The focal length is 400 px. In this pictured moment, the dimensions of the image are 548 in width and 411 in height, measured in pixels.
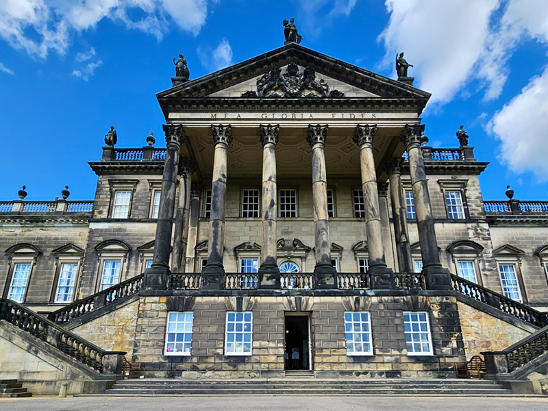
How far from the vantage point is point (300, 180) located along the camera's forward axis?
25.8 meters

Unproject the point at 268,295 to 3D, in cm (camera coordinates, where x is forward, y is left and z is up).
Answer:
(1727, 24, -392)

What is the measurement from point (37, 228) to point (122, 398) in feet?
64.7

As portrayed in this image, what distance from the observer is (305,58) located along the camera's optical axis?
70.2 feet

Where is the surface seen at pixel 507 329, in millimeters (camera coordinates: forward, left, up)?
(16374, -9901, -5257)

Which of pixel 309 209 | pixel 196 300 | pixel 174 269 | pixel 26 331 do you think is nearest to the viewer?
pixel 26 331

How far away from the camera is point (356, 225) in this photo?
24774 millimetres

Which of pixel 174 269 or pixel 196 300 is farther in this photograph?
pixel 174 269

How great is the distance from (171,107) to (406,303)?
49.3ft

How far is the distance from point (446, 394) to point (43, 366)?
44.1 ft

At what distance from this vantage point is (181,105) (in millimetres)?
20819

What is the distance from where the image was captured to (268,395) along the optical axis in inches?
498

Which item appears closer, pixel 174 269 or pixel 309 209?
pixel 174 269

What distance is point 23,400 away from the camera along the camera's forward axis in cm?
1189

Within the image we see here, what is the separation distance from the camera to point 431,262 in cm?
1808

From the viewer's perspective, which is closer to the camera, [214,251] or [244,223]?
[214,251]

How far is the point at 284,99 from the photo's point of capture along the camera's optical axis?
20.6m

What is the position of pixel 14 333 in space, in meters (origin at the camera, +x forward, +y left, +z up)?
(14.30, 9.15, -4.50)

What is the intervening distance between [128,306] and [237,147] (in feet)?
34.7

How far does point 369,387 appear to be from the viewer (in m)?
13.0

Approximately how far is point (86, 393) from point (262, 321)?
6876 millimetres

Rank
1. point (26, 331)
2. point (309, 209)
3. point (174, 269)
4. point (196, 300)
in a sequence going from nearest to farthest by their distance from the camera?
point (26, 331), point (196, 300), point (174, 269), point (309, 209)

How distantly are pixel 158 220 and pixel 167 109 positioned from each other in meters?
6.08
